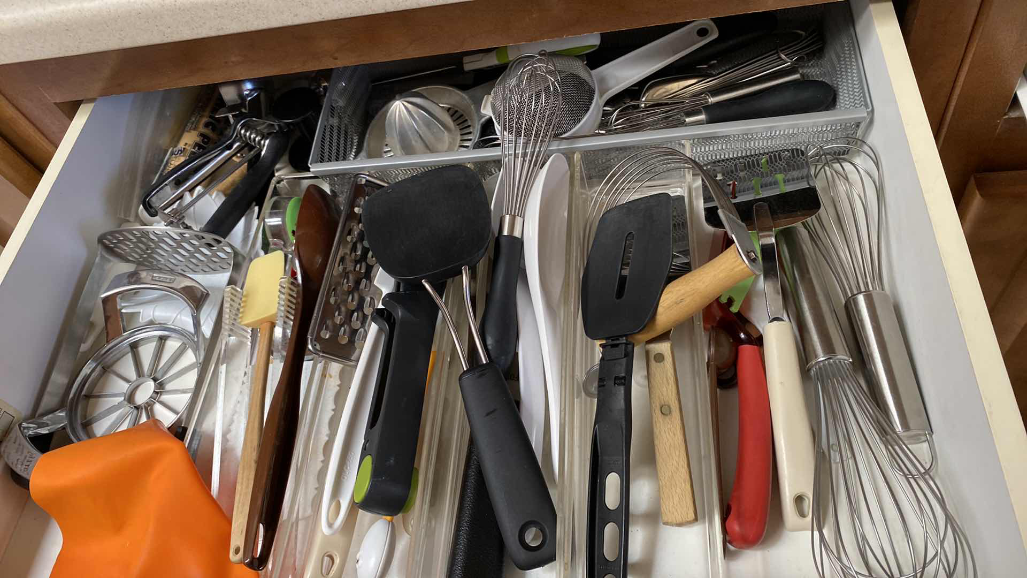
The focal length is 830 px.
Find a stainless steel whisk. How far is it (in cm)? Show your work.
Position in the image: (519, 173)
Opposite edges: (497, 364), (534, 55)
Apparent size = √((534 - 497)² + (364 - 55)²) = 311 px
True size ≈ 24.3 cm
Distance = focal length · true size / apparent size = 830 · 24.3 / 311 = 64.9 cm
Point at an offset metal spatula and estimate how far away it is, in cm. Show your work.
Position in the image: (783, 365)
Opposite edges: (764, 156), (798, 529)
Apparent size = √((798 - 764)² + (529 - 156)²) = 375 px
True size ≈ 25.3 cm
Distance = focal length · true size / apparent size = 830 · 25.3 / 375 = 56.0 cm
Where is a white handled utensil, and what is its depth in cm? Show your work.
Position in the image: (549, 275)
Opposite edges: (549, 160), (554, 472)
Apparent size = √((554 - 549)² + (472 - 160)²) = 312 px
True size ≈ 22.9 cm
Distance = focal length · true size / apparent size = 830 · 22.9 / 312 = 60.9 cm
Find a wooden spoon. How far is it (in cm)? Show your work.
Position in the image: (290, 380)
Opposite edges: (253, 568), (323, 191)
Apparent size = √((323 - 253)² + (568 - 191)²) = 383 px
True size ≈ 27.5 cm
Distance = focal length · true size / apparent size = 830 · 27.5 / 383 = 59.6 cm
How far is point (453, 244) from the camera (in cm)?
59.2
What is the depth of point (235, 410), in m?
0.658
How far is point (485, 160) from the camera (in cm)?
66.6
